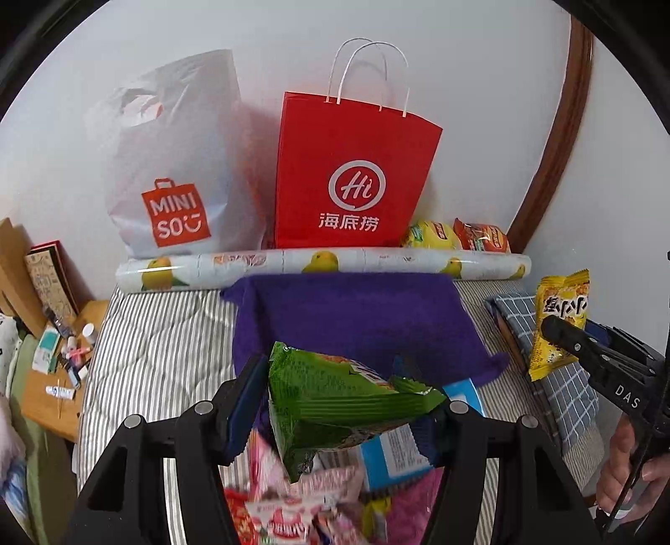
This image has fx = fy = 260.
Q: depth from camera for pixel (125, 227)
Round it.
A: approximately 0.28 meters
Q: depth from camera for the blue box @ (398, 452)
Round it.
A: approximately 0.20 meters
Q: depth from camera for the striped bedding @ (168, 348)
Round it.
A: approximately 0.29 meters
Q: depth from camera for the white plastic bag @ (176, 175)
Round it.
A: approximately 0.25 meters
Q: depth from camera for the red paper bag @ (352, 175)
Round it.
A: approximately 0.34 meters
